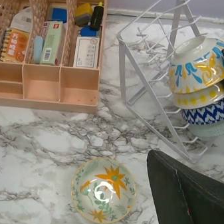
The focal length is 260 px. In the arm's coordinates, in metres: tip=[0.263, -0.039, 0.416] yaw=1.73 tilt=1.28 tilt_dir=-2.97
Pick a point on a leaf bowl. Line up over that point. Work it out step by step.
Leaf bowl: at (103, 191)
Going straight down, the gripper lands at: (87, 211)
Gap right in the image: about 0.032 m
Gap up in the image: about 0.041 m
Image right, in the arm's axes = (cos(yaw), sin(yaw)) = (cos(1.73), sin(1.73)) = (-0.159, 0.987)
Image up, in the arm's axes = (-sin(yaw), cos(yaw)) = (-0.987, -0.159)
Move = gap right * image right + gap up * image up = 0.032 * (-0.159, 0.987) + 0.041 * (-0.987, -0.159) = (-0.046, 0.025) m
Target = tip + move = (0.263, -0.039) + (-0.046, 0.025) = (0.217, -0.014) m
Distance to move = sqrt((-0.046)^2 + 0.025^2) = 0.052 m
Lined up before moving (within 0.02 m)? 0.052 >= 0.02, so no
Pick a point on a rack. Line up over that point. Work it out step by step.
Rack: at (121, 74)
Going straight down, the gripper lands at: (87, 211)
Gap right in the image: about 0.072 m
Gap up in the image: about 0.247 m
Image right, in the arm's axes = (cos(yaw), sin(yaw)) = (cos(1.73), sin(1.73)) = (-0.159, 0.987)
Image up, in the arm's axes = (-sin(yaw), cos(yaw)) = (-0.987, -0.159)
Move = gap right * image right + gap up * image up = 0.072 * (-0.159, 0.987) + 0.247 * (-0.987, -0.159) = (-0.255, 0.032) m
Target = tip + move = (0.263, -0.039) + (-0.255, 0.032) = (0.008, -0.007) m
Distance to move = sqrt((-0.255)^2 + 0.032^2) = 0.257 m
Lined up before moving (within 0.02 m)? 0.257 >= 0.02, so no
